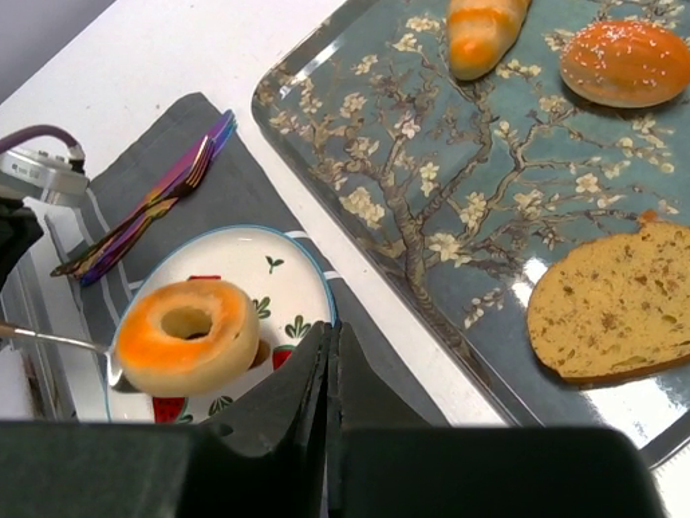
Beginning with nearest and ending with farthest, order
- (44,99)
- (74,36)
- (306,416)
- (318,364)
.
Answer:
1. (306,416)
2. (318,364)
3. (44,99)
4. (74,36)

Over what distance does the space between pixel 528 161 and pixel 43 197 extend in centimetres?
33.1

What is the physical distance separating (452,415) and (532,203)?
0.154 m

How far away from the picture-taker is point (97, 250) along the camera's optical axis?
0.509m

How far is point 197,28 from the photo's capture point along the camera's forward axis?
0.619m

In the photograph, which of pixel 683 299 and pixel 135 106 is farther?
pixel 135 106

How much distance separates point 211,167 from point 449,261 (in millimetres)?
259

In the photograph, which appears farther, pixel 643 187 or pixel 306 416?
pixel 643 187

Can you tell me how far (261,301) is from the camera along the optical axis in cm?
41.4

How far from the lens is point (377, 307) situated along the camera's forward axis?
37.8 centimetres

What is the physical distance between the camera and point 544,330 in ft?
0.988

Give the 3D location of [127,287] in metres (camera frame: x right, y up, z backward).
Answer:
(-0.199, -0.027, -0.482)

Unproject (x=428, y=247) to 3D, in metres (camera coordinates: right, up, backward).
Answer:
(0.060, 0.008, -0.380)

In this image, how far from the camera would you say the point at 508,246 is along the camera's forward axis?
0.355 meters

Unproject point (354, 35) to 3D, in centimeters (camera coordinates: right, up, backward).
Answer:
(0.9, 21.1, -50.2)

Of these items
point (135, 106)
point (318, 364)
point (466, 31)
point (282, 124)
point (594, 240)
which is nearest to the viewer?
point (318, 364)

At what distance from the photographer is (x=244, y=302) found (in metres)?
0.334

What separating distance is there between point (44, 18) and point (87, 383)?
55.5 cm

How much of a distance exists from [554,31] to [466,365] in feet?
0.897

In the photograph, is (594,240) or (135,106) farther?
(135,106)

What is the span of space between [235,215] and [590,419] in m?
0.322

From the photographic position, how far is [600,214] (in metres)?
0.339

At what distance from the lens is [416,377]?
34.3 cm
